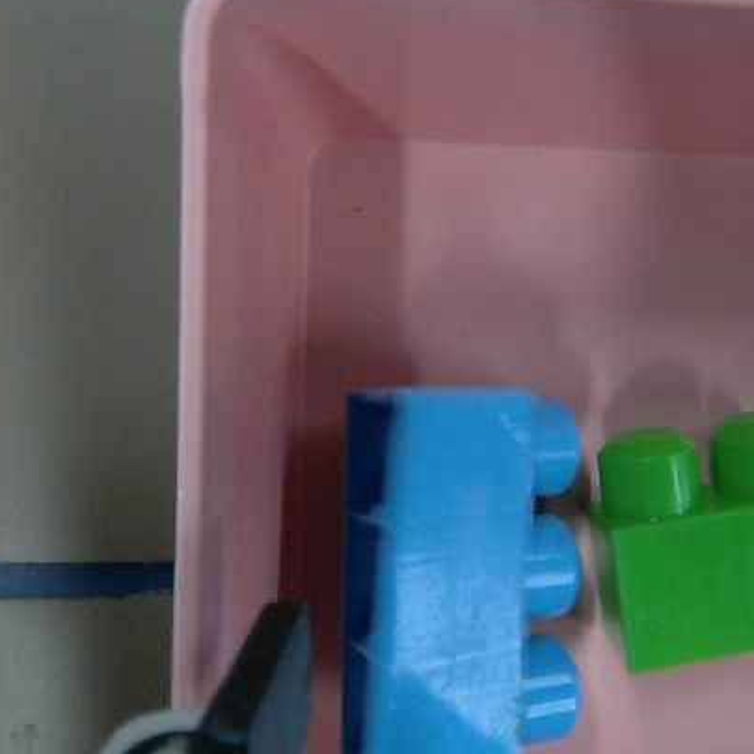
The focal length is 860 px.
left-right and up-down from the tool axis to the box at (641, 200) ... right: 3 cm, up: 8 cm
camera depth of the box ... 25 cm
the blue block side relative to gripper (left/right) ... left
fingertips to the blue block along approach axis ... 4 cm
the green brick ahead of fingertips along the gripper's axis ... 6 cm
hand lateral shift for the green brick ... right: 4 cm
